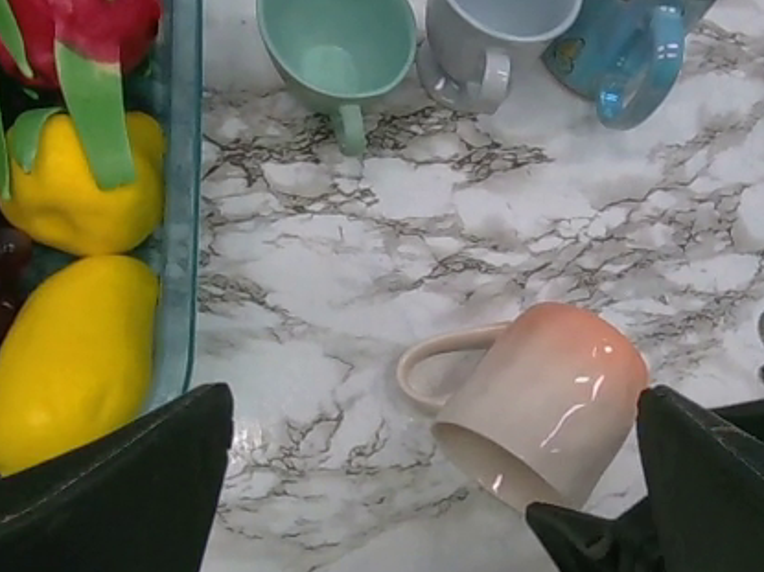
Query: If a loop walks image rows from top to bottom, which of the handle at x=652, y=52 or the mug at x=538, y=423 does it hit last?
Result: The mug
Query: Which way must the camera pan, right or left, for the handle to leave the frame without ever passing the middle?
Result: Left
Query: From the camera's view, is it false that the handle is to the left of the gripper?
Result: Yes
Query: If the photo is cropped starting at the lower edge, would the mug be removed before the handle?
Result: Yes
